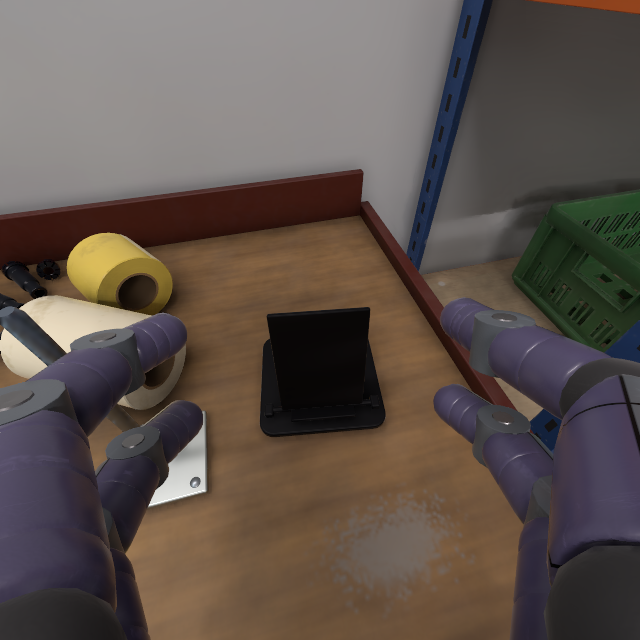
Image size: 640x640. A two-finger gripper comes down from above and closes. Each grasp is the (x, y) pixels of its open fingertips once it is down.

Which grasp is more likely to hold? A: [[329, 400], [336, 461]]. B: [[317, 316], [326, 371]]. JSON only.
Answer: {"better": "B", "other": "finger_hits_object"}

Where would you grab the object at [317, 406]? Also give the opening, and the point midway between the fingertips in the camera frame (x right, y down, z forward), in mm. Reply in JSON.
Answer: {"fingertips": [[261, 345], [374, 329]], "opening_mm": 87, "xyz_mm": [-1, 13, 246]}

